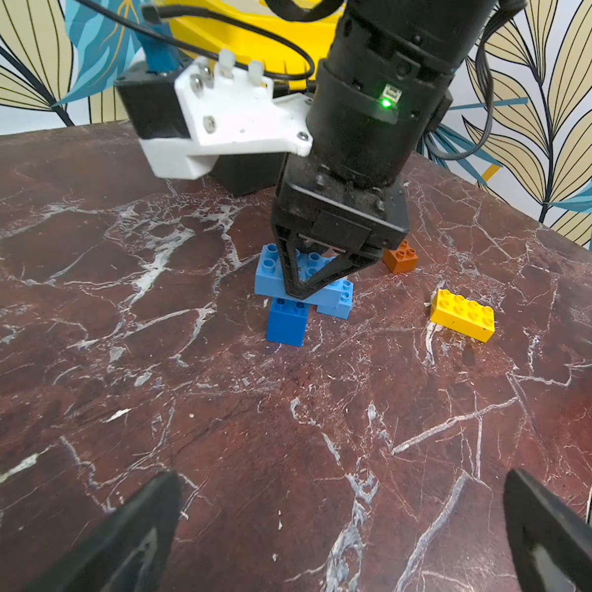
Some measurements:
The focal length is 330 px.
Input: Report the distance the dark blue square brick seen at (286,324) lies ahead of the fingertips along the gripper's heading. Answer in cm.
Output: 18.1 cm
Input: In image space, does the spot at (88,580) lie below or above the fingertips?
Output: Below
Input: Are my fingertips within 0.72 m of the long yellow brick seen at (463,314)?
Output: Yes
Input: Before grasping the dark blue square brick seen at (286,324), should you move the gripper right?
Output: No
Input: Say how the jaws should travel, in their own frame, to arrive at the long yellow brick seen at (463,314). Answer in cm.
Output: Right: 13.2 cm, down: 8.9 cm, forward: 24.1 cm
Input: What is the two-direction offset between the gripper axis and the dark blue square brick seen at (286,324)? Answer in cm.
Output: Left: 4.5 cm, down: 6.3 cm
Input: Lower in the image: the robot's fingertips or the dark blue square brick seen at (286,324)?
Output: The robot's fingertips
